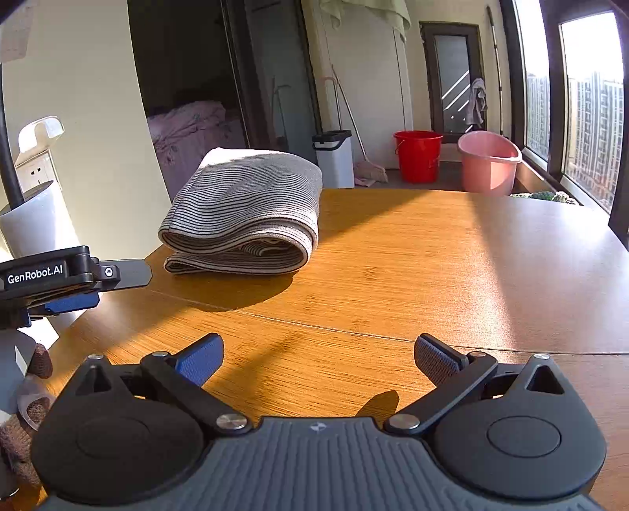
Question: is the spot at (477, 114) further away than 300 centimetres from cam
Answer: no

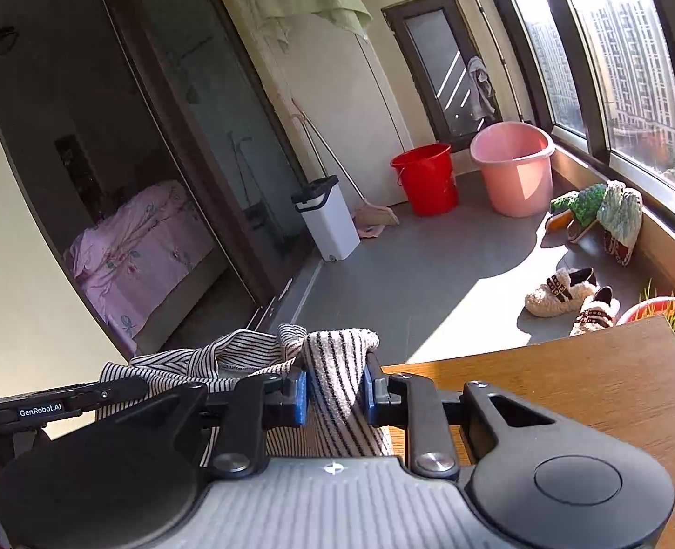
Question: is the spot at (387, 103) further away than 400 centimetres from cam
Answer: no

